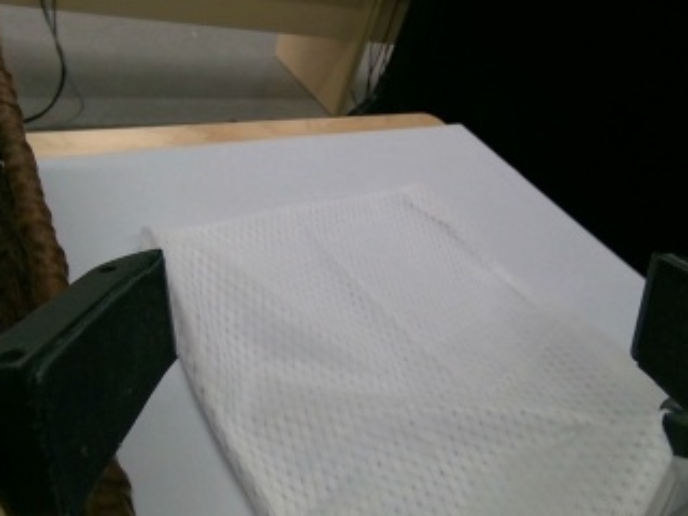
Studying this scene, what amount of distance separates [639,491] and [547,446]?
0.06 m

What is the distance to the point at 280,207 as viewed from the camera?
375mm

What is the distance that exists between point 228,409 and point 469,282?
8.60 inches

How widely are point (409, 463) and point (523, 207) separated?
0.33m

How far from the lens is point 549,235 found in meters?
0.47

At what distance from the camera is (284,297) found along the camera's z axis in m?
0.31

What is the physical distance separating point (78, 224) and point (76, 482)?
0.28m

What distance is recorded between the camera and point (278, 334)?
0.29 m

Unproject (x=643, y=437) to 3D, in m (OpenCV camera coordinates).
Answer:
(0.203, 0.122, 0.308)

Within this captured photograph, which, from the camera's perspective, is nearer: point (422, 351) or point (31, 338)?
point (31, 338)

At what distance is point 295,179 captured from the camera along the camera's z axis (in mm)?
408

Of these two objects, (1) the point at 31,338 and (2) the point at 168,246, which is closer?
(1) the point at 31,338

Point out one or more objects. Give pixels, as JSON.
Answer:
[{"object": "mesh bag", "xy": [394, 345]}]

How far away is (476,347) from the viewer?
0.33m

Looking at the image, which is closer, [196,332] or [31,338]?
[31,338]

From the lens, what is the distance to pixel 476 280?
38.2 cm

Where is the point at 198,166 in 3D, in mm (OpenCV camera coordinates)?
(-118, -74, 382)

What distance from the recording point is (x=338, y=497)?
23.3 cm
